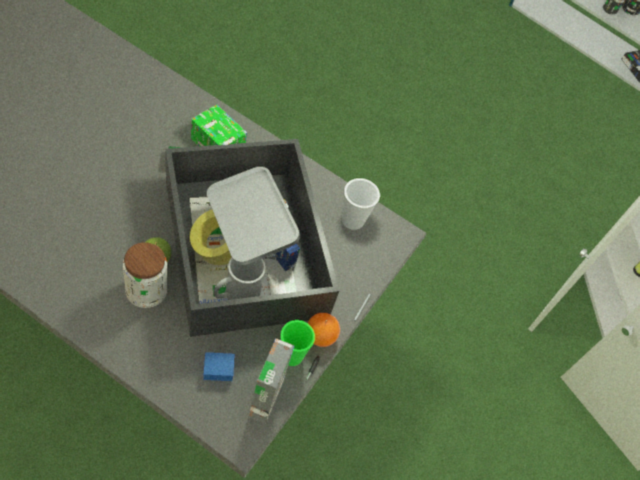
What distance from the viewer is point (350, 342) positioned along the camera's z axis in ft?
7.521

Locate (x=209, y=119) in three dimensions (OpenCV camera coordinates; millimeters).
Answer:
(-260, -284, 1794)

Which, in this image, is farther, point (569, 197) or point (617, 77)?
point (617, 77)

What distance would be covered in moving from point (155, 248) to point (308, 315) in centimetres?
34.8

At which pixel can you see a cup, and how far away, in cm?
[361,197], 176.8 cm

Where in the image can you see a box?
(216,128)

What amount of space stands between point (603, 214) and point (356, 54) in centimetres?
110.6

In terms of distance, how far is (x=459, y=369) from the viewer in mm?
2302

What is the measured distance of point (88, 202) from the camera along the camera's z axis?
170.3 cm

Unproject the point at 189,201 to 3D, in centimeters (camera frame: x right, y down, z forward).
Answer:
(-29.9, -8.8, 174.4)

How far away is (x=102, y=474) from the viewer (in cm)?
197.2

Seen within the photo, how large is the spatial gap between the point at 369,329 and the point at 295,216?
68.0 centimetres

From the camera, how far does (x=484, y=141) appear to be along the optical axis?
2.830 m

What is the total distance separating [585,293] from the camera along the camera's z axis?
253.0 centimetres

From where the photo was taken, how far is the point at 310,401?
85.47 inches

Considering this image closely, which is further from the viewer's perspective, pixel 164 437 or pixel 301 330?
pixel 164 437

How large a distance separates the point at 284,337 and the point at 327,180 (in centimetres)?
46.7

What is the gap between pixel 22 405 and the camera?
2.035 meters

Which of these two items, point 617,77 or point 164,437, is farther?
point 617,77
